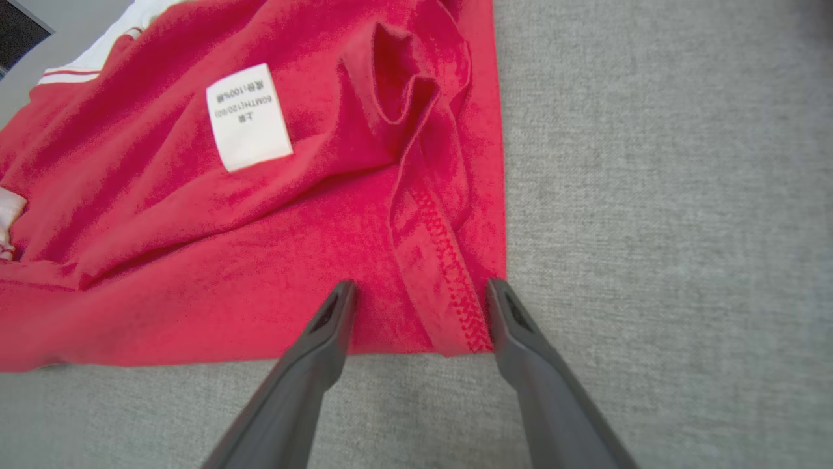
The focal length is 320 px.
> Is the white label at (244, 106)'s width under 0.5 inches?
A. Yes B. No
B
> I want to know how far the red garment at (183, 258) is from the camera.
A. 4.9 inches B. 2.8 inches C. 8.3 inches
A
